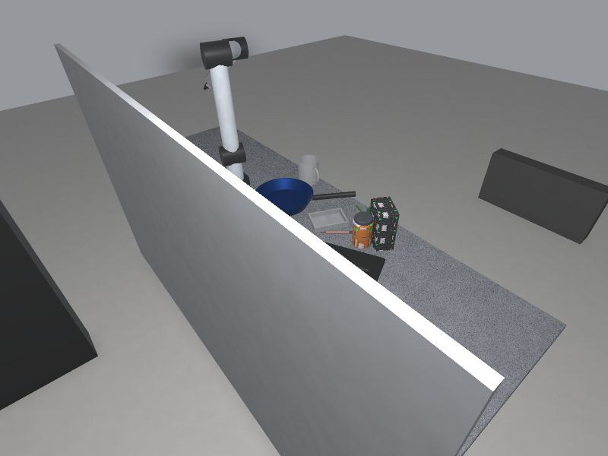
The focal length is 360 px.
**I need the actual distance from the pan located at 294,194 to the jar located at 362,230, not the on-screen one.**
43 centimeters

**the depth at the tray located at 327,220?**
139 centimeters

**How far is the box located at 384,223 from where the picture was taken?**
118 centimeters

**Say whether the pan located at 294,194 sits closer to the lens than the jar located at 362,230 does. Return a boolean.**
false

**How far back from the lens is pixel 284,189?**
156 centimeters

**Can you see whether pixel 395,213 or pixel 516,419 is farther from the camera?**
pixel 516,419

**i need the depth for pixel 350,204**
147 centimeters

